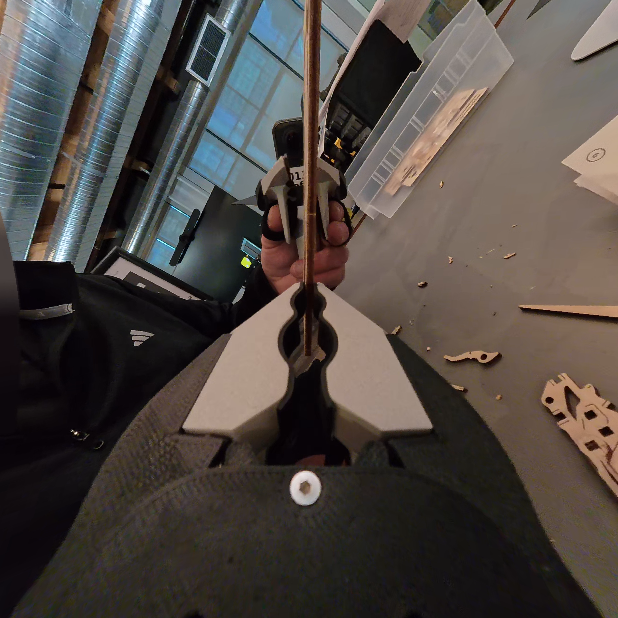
Camera-to-pixel [557, 247] range?
1: 314 mm
2: 54 mm
3: 97 mm
4: 175 mm
-> 4: 175 mm
Please determine how far apart pixel [394, 90] and pixel [332, 312] are.
1: 1595 mm
2: 1084 mm
3: 737 mm
-> 3: 737 mm
Is it more than 3000 mm from the camera to pixel [259, 177]?
1: No
2: Yes
-> 2: Yes
Quick one: depth of pixel [394, 90]?
1: 604 mm
2: 2655 mm
3: 1267 mm
4: 288 mm
-> 1: 604 mm
Please tell me the depth of pixel [560, 107] as seen from the camera.
1: 244 mm
2: 490 mm
-> 1: 244 mm
